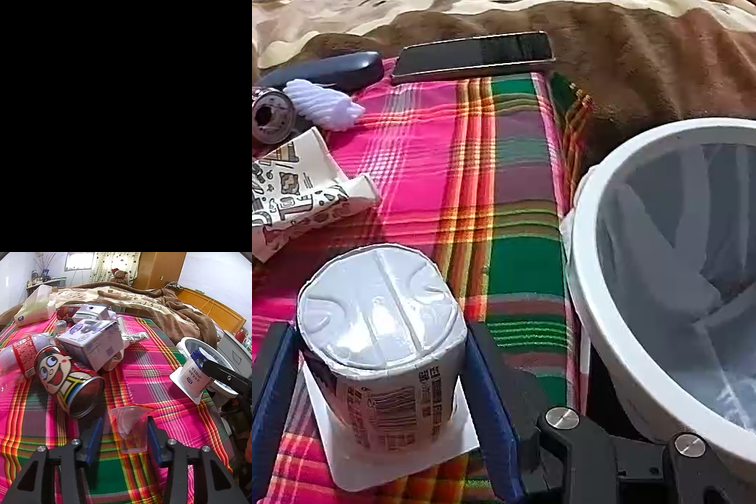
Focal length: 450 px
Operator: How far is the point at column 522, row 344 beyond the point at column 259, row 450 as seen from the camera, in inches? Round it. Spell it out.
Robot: Five inches
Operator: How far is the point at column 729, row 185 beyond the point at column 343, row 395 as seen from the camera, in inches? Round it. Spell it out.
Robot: Eight inches
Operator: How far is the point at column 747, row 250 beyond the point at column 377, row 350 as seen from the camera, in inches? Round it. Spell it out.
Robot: Nine inches
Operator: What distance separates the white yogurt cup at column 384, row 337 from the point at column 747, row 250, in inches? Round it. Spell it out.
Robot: Thirteen inches
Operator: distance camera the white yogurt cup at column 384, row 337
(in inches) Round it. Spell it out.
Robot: Four inches
